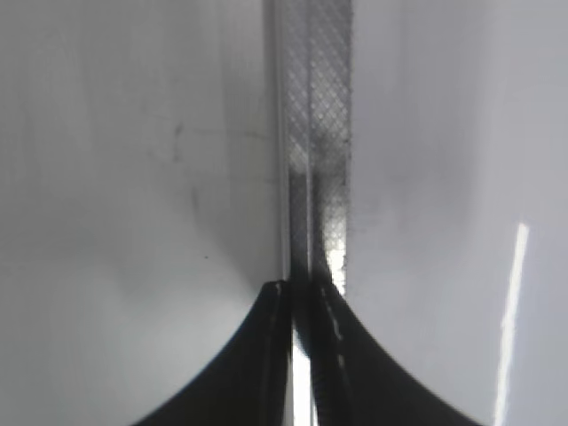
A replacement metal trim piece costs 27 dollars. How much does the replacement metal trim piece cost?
27 dollars
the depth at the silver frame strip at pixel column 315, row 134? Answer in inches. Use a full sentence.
Seen from the camera, the silver frame strip at pixel column 315, row 134 lies at a depth of 4.3 inches.
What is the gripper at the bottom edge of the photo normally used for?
It is normally used for grasping and holding objects.
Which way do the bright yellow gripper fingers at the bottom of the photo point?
The gripper fingers are black rather than yellow, and they point up toward the middle of the photo.
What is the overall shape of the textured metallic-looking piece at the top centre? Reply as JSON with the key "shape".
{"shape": "long narrow strip"}
